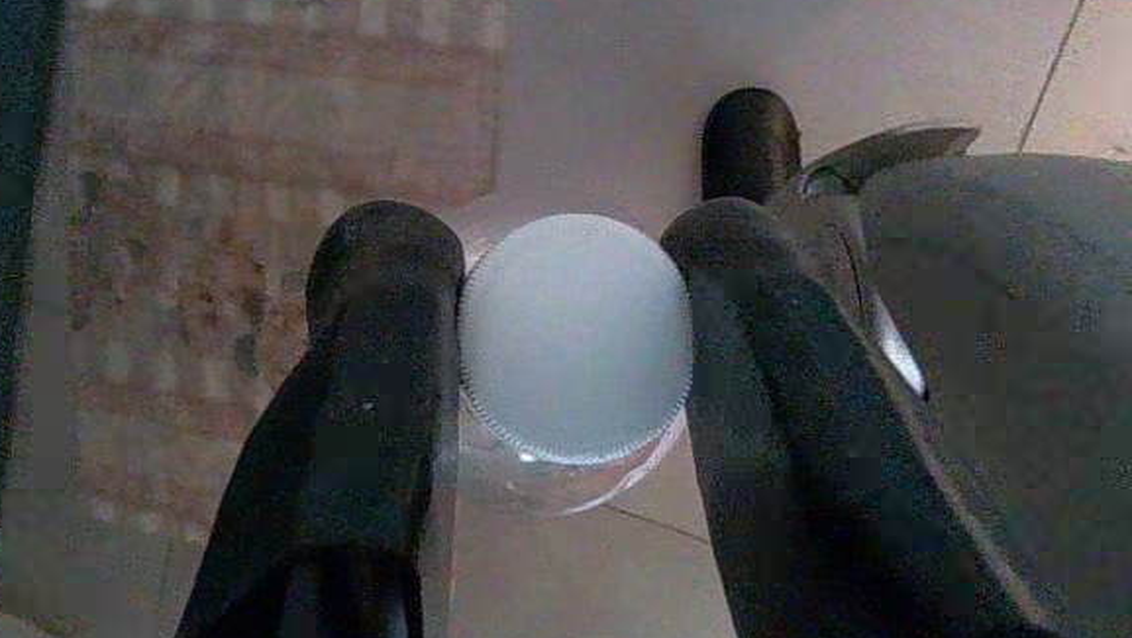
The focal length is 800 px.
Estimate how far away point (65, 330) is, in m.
0.77
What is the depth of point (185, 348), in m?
0.75
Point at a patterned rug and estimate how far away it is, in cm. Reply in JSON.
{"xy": [283, 30], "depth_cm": 67.7}
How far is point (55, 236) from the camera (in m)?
0.75
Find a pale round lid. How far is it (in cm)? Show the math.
Position in the image: (575, 315)
Opposite edges: (575, 214), (575, 464)
Size in the image = 464 - 214 = 250 px
True size ~ 2.8 cm
Distance from the camera = focal length * true size / size in the image = 800 * 2.8 / 250 = 9.0 cm
